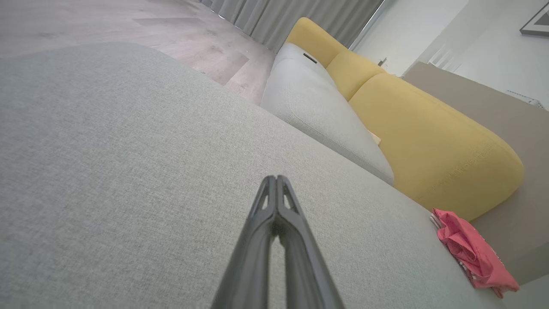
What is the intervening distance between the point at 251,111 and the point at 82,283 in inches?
13.67

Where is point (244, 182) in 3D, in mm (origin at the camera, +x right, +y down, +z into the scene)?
(-35, 22, 247)

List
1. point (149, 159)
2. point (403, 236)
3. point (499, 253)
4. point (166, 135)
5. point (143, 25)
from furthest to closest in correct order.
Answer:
1. point (143, 25)
2. point (499, 253)
3. point (403, 236)
4. point (166, 135)
5. point (149, 159)

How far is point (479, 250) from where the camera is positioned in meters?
0.423

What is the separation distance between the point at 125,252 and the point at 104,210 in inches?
1.45

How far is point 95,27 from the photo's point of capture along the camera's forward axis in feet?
3.336

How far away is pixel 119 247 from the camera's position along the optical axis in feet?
0.476

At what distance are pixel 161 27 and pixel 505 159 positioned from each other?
207.1 centimetres

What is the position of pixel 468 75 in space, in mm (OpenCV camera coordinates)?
(1467, -668, 1513)

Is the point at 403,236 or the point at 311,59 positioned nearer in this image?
the point at 403,236

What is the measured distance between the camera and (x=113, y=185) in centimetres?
16.9

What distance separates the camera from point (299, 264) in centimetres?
6.0

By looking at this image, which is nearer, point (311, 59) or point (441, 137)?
point (441, 137)

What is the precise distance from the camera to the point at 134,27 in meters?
1.245

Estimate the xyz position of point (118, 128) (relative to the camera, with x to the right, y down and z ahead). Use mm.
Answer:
(-158, -36, 209)

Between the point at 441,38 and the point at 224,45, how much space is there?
1.926 m

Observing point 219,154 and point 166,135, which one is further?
point 219,154

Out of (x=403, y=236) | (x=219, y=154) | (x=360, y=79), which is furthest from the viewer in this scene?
(x=360, y=79)

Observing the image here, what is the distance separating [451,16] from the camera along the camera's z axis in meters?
1.545

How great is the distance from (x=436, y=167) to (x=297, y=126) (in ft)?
1.805

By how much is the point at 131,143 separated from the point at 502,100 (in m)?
1.482

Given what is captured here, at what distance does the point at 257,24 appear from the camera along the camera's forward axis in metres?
3.282

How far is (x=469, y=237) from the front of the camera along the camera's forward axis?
0.445 meters
